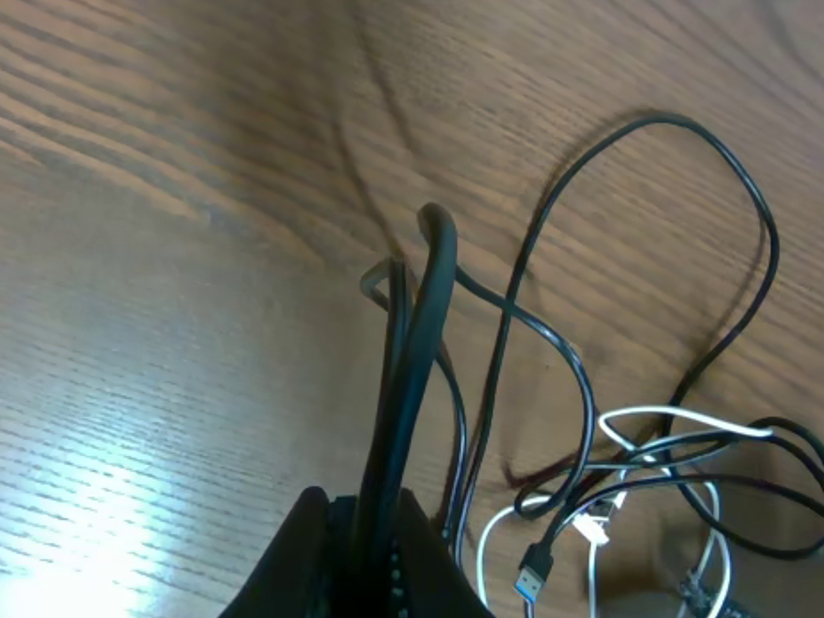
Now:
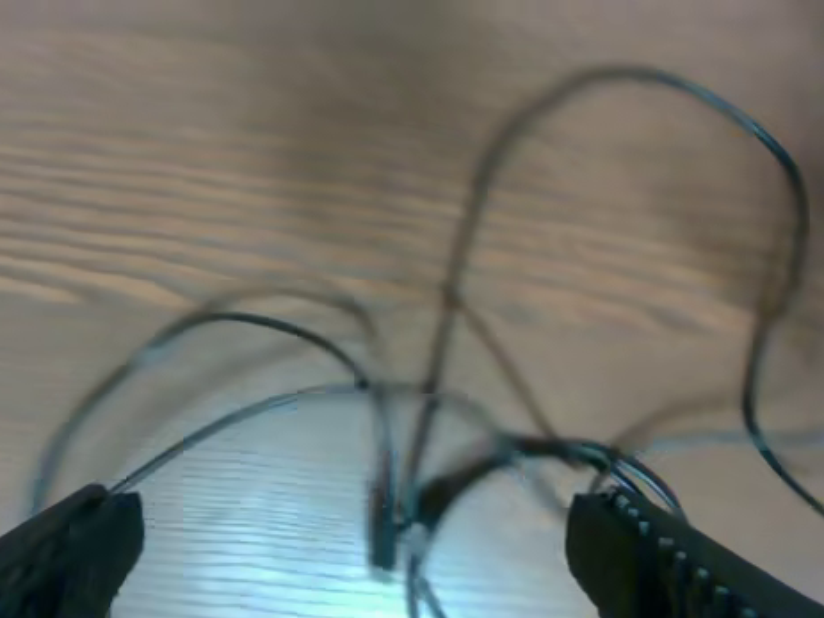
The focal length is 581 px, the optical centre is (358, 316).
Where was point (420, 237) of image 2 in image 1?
[541, 261]
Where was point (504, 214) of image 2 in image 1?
[612, 262]
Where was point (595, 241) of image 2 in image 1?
[672, 308]
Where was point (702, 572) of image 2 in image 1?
on the gripper
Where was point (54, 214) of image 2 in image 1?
[202, 122]
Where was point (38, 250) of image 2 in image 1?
[174, 154]
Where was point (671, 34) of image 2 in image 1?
[776, 150]
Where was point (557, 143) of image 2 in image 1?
[669, 213]
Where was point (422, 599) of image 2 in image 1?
hidden
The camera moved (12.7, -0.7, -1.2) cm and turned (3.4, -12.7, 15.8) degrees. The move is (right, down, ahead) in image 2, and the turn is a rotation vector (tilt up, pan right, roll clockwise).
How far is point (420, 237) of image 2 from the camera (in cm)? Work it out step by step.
In image 1: (541, 261)
Lens distortion: small
With the camera's turn undone = (541, 261) rotated by (-3.4, 12.7, -15.8) degrees = (672, 221)
Parallax in x = 672 - 420 = 252 px
Pixels from centre = 672 - 358 = 314 px
Depth = (focal length * move right - pixels from centre * move ahead) / parallax = (581 * 12.7 - 314 * (-1.2)) / 252 = (7378.7 - (-376.8)) / 252 = 7755.5 / 252 = 30.8 cm
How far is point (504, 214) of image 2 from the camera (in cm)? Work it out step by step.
In image 1: (612, 262)
Lens distortion: small
With the camera's turn undone = (612, 262) rotated by (-3.4, 12.7, -15.8) degrees = (756, 197)
Parallax in x = 756 - 504 = 252 px
Pixels from centre = 756 - 358 = 398 px
Depth = (focal length * move right - pixels from centre * move ahead) / parallax = (581 * 12.7 - 398 * (-1.2)) / 252 = (7378.7 - (-477.6)) / 252 = 7856.3 / 252 = 31.2 cm
